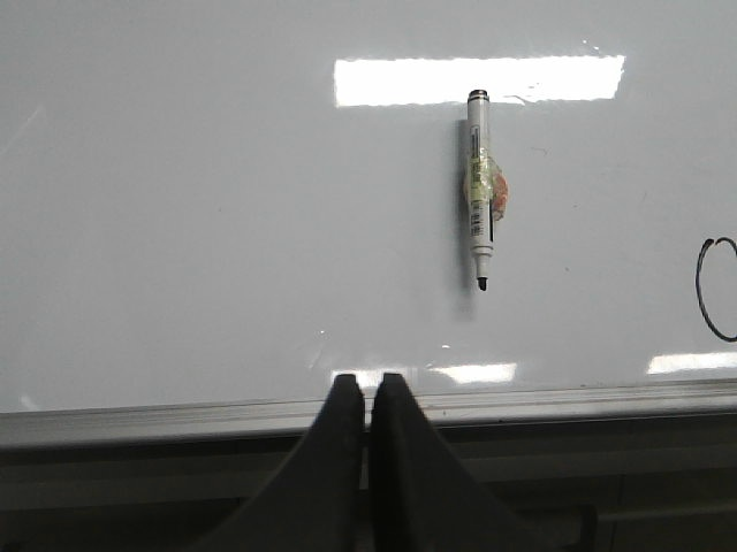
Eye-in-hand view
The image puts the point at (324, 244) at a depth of 35.9 centimeters.
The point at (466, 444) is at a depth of 34.7 centimeters.
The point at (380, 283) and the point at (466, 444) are 11.1 centimeters apart.
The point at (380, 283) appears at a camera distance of 35.7 centimeters.
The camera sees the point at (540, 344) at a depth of 35.8 centimeters.
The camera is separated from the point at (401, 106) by 39.3 centimeters.
